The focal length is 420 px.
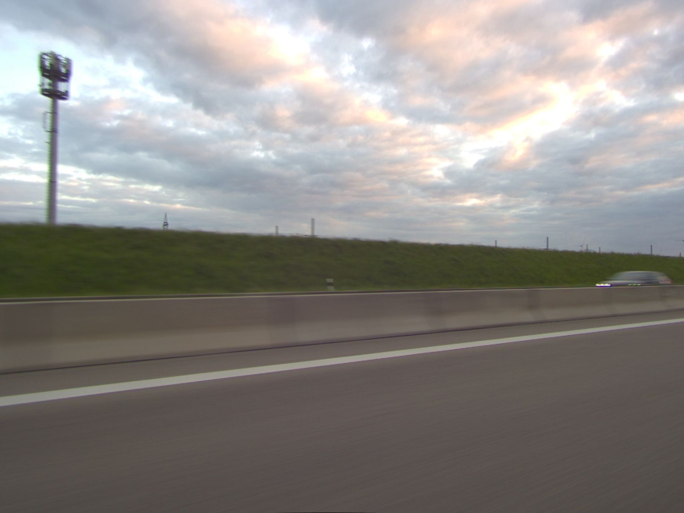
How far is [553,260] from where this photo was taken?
53897 mm

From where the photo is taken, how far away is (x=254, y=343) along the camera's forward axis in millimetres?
6672

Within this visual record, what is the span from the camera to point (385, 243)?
4163cm

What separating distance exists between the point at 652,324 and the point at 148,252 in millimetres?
27289

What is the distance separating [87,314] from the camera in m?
5.57

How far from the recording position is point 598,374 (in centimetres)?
599

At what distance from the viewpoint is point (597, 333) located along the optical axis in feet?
31.2

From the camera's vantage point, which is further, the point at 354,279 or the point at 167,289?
the point at 354,279

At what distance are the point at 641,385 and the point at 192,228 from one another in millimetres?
31302

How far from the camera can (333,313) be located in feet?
25.1

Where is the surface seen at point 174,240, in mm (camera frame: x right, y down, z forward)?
(-12191, -1112, 30299)

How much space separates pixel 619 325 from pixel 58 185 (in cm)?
7945

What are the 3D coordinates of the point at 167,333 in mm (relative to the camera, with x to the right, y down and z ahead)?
(-2571, 1089, 6116)

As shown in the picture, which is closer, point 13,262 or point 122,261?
point 13,262

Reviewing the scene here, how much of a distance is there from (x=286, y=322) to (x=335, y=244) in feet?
102

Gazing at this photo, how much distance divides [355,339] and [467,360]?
1999 millimetres

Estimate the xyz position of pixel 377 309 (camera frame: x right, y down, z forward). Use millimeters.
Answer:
(681, 990, 8181)

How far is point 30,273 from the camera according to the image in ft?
75.0

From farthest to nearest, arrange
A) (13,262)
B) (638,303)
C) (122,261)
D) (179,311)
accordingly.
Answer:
(122,261), (13,262), (638,303), (179,311)

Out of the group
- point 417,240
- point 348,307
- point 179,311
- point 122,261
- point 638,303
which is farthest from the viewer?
point 417,240

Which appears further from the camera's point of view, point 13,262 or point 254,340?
point 13,262

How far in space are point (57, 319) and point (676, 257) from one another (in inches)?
3792

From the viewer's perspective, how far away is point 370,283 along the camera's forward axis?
34047 millimetres
